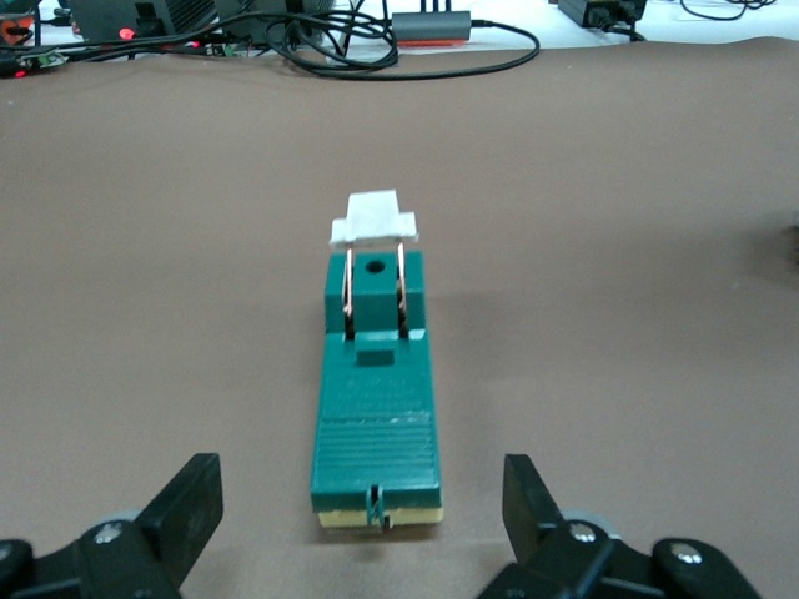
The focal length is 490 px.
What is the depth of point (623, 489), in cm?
17.9
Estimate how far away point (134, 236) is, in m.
0.31
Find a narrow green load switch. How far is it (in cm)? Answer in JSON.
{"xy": [376, 473], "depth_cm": 15.8}
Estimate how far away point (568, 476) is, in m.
0.18
